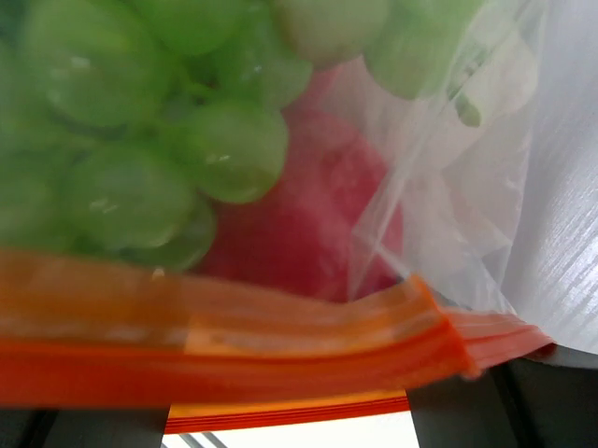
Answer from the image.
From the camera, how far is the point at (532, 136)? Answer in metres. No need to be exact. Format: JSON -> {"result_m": 0.12}
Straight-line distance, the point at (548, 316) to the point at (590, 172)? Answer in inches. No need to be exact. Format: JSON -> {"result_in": 2}
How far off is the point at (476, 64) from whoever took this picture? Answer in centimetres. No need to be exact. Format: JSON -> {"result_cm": 12}
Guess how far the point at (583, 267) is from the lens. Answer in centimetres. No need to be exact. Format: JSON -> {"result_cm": 12}
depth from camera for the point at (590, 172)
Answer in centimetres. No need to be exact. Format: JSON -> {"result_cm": 11}
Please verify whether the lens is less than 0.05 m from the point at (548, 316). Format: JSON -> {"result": false}
